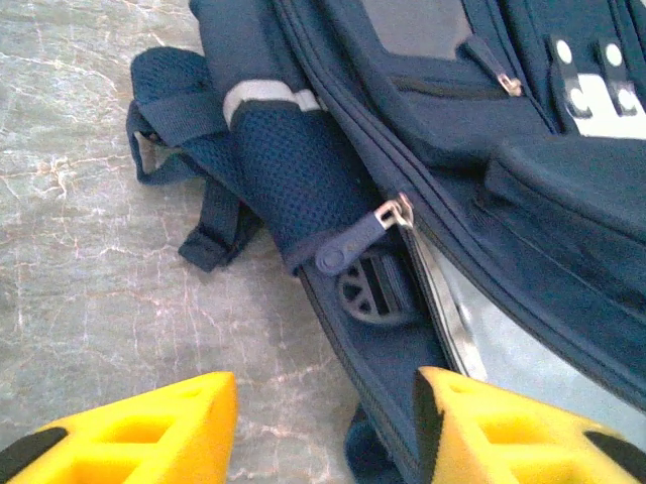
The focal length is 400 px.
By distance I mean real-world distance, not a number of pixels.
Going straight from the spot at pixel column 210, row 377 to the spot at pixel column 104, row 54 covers 224 millimeters.
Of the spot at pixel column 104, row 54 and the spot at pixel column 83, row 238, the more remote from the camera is the spot at pixel column 104, row 54.
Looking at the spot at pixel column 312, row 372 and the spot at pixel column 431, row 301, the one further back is the spot at pixel column 312, row 372.
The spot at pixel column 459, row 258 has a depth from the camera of 156 millimeters.
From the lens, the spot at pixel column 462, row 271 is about 158 millimeters away.
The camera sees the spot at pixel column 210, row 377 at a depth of 87 millimeters.
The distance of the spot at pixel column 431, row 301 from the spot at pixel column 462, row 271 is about 17 millimeters.
